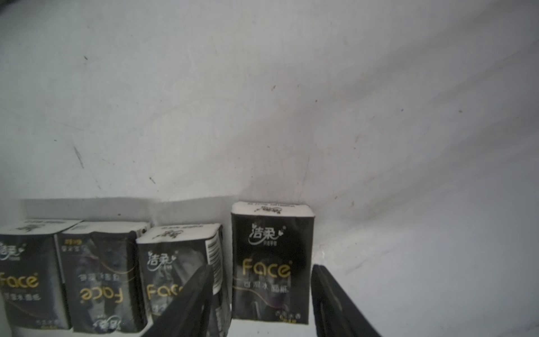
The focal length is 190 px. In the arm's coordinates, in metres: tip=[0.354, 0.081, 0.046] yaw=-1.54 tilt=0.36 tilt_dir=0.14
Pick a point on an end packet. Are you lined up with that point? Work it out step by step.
End packet: at (273, 257)
Spot straight below the gripper: (265, 265)
Error right in the image ≈ 0.004 m
Error up in the image ≈ 0.005 m
Image right, in the arm's axes = (cos(yaw), sin(yaw)) = (cos(-1.54), sin(-1.54)) = (0.031, -1.000)
Image up, in the arm's axes = (-sin(yaw), cos(yaw)) = (1.000, 0.031)
Move = error right × image right + error up × image up = 0.004 × (0.031, -1.000) + 0.005 × (1.000, 0.031) = (0.005, -0.004) m
Target = tip + move = (0.354, 0.081) + (0.005, -0.004) = (0.359, 0.077) m
Length of the move = √(0.005² + (-0.004)²) = 0.006 m
Lined up (within 0.02 m)? 0.006 < 0.02, so yes
